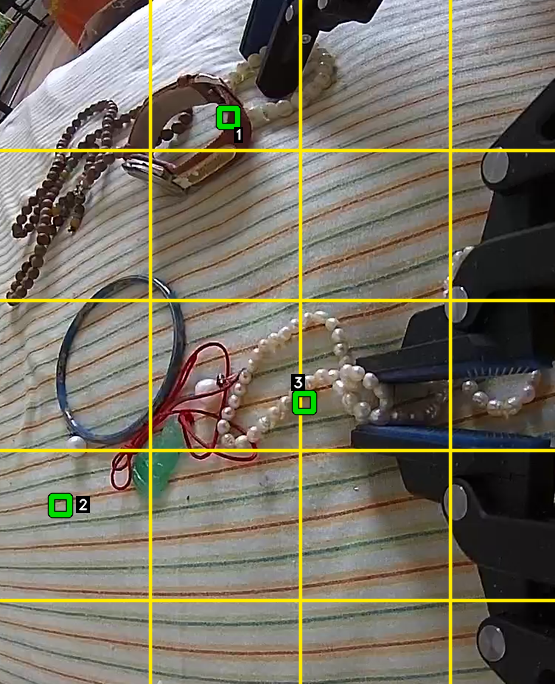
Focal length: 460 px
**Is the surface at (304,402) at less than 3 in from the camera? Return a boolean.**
False

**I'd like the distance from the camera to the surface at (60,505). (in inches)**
6.4 in.

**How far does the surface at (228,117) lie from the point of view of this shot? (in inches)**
6.7 in.

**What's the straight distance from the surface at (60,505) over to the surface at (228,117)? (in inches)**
6.8 in.

